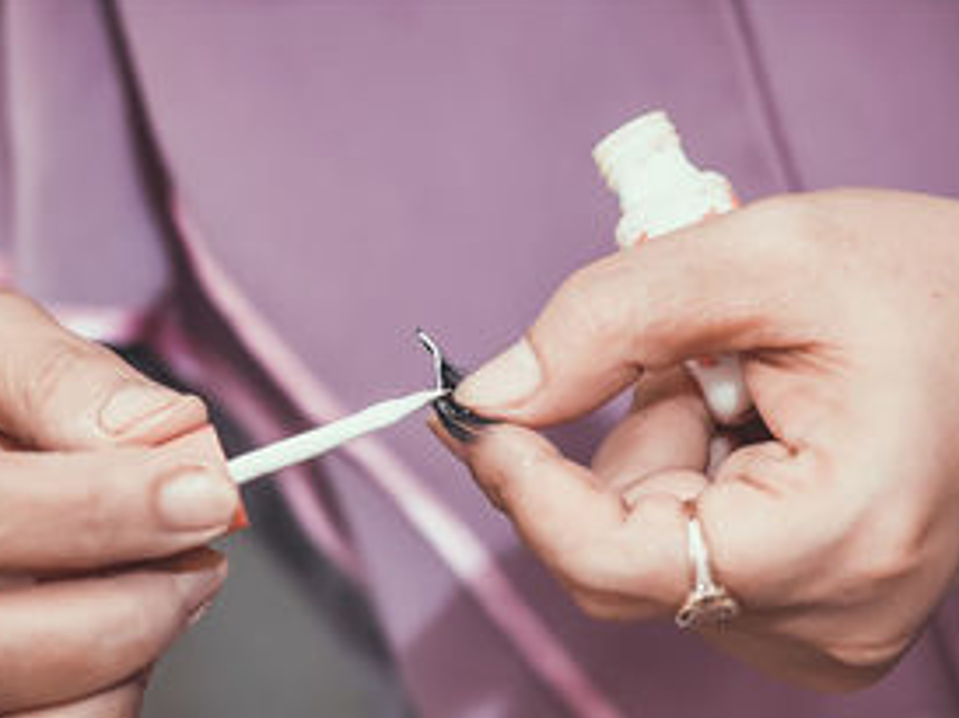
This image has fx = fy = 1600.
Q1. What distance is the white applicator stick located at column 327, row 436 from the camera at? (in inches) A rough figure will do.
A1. 11 in

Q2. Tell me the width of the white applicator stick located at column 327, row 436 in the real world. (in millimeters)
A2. 4 mm

